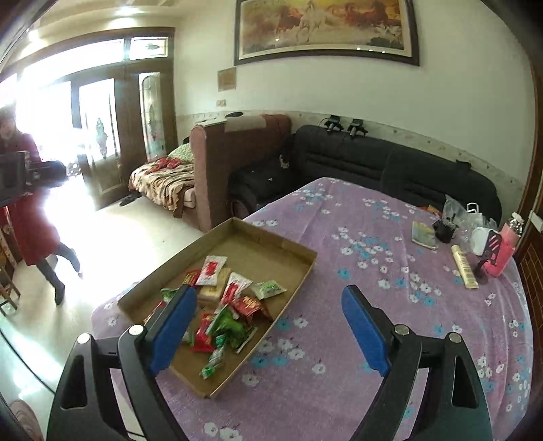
viewer distance to the point at 156,341 - 0.2 ft
the point at 217,153 z distance from camera - 4.2 ft
the point at 270,344 compared to the point at 368,151, nearer - the point at 270,344
the point at 134,181-the point at 274,218 closer to camera - the point at 274,218
